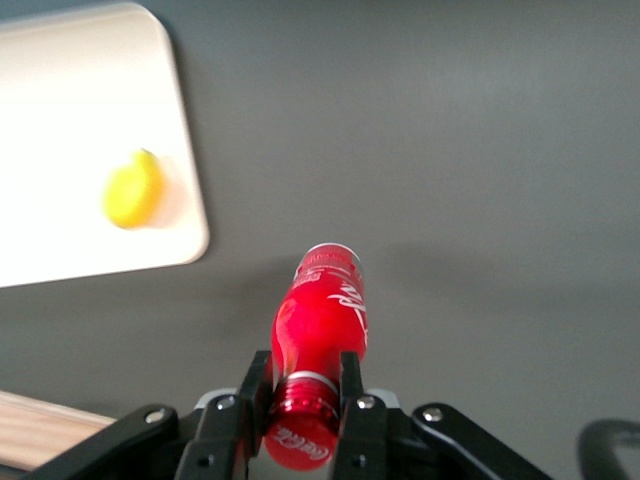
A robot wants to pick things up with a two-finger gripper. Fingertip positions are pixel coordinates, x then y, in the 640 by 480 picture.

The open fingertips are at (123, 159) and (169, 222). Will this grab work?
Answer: Yes

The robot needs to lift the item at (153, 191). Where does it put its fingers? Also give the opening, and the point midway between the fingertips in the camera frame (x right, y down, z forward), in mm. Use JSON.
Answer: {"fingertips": [[101, 195], [179, 190]], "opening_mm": 85, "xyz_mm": [-193, -50, 402]}

